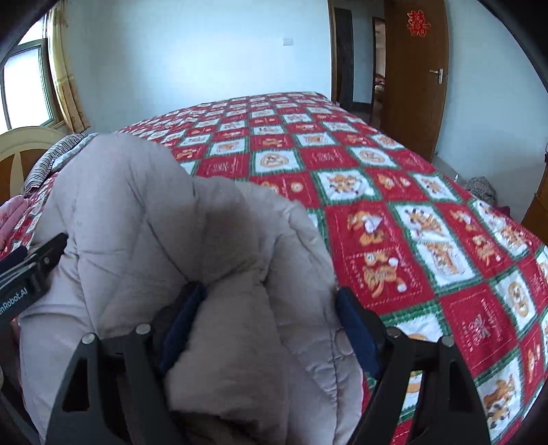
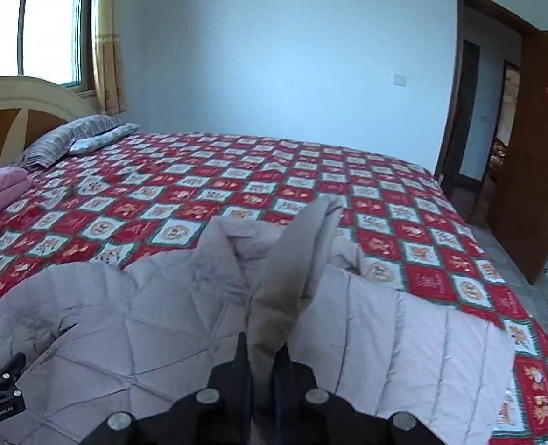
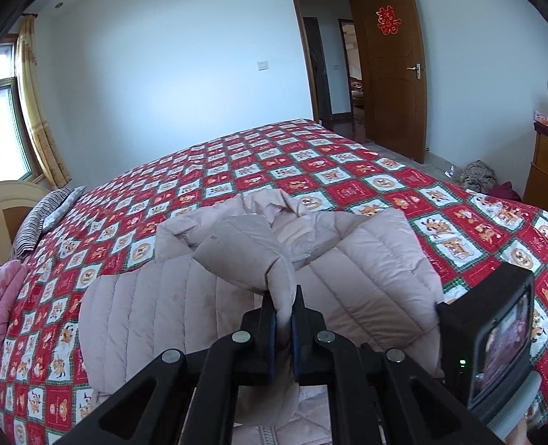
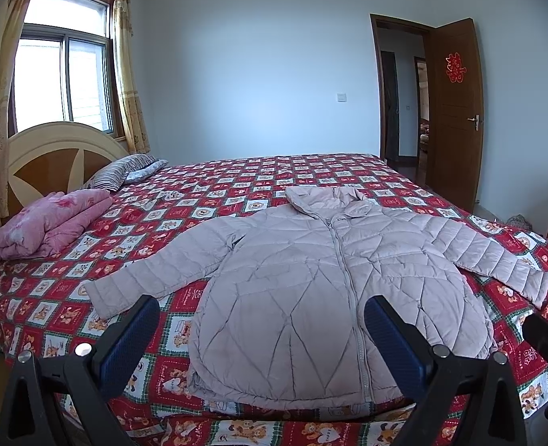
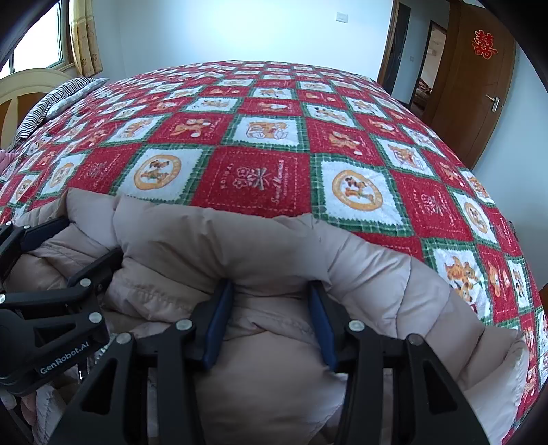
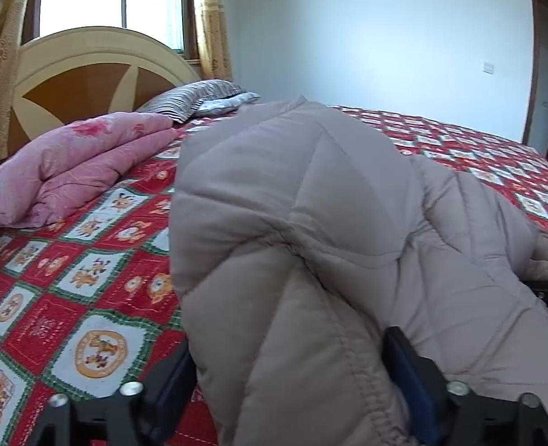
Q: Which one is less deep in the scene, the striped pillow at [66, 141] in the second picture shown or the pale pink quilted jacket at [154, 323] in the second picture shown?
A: the pale pink quilted jacket
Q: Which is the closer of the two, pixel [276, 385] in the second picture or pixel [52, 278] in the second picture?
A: pixel [276, 385] in the second picture
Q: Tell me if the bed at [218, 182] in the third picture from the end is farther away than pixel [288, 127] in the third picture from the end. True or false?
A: false
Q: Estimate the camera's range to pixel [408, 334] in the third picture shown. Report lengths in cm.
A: 18.2cm
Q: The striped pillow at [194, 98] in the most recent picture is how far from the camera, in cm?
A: 112.6cm
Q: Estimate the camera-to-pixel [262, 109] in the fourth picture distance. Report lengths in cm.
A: 235.7cm
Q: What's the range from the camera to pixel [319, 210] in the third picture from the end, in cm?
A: 74.9cm
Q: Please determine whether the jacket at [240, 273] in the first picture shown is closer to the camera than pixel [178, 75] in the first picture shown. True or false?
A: true
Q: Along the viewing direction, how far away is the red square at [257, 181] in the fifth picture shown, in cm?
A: 17.4cm
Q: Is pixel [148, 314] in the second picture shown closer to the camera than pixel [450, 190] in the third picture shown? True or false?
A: true
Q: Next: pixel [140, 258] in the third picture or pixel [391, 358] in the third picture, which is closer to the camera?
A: pixel [391, 358] in the third picture
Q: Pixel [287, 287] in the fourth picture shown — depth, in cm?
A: 40.7cm
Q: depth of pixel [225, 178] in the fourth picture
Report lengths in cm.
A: 121.3cm
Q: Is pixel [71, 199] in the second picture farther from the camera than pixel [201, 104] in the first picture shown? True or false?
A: false
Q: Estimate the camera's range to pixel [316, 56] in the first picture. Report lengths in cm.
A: 146.5cm
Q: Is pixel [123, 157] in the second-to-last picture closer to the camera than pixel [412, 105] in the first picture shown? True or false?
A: true
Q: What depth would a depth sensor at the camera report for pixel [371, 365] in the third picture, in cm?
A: 5.9cm
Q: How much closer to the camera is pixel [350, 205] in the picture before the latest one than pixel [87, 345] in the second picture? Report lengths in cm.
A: 8.2cm
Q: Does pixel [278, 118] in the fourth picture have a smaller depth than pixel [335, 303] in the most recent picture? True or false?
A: false
